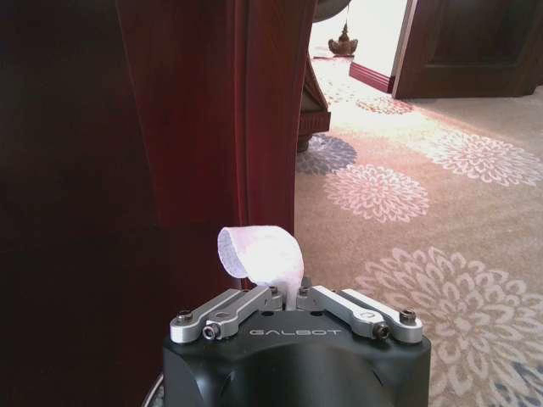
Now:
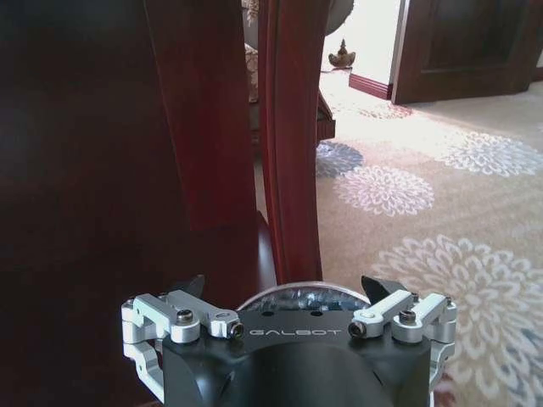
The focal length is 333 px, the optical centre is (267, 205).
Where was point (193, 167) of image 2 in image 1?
[165, 157]
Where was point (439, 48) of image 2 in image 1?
[446, 42]
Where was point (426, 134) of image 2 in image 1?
[425, 133]
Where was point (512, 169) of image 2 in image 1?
[512, 178]
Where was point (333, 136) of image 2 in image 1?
[327, 128]
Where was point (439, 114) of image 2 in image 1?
[441, 112]
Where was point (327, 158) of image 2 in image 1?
[320, 153]
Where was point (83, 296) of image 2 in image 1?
[30, 297]
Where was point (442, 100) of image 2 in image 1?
[444, 98]
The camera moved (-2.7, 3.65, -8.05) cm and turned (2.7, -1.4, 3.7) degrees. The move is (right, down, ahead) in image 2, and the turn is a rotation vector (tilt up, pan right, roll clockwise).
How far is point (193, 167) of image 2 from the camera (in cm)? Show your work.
Same point in image 1: (165, 157)
Lens distortion: small
With the camera's turn undone = (165, 157) rotated by (-2.7, 1.4, -3.7) degrees = (172, 180)
Disparity in x = 172 - 193 = -21 px
Pixels from centre = 172 - 267 = -95 px
Depth = (focal length * move right - pixels from centre * move ahead) / disparity = (333 * (-2.7) - (-95) * (-8.05)) / (-21) = (-899.1 - 764.75) / (-21) = -1663.85 / (-21) = 79.2 cm
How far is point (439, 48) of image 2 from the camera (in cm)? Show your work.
Same point in image 1: (446, 42)
Lens distortion: small
With the camera's turn undone = (446, 42) rotated by (-2.7, 1.4, -3.7) degrees = (442, 48)
Disparity in x = 442 - 439 = 3 px, too small to triangulate
Depth by eye ≈ 174.8 cm
